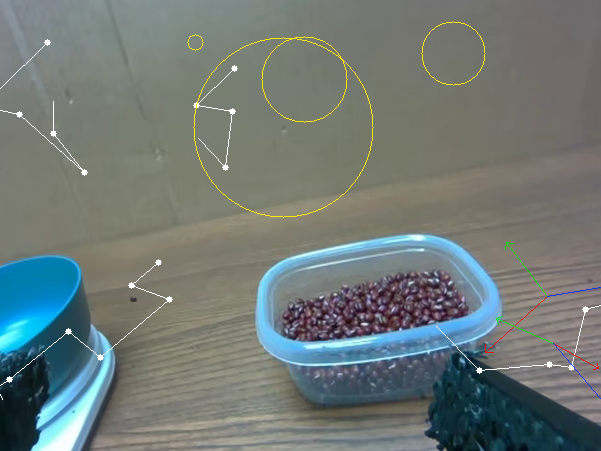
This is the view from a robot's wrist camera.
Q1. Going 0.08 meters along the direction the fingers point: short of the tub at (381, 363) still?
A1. yes

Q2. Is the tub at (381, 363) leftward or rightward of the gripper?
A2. right

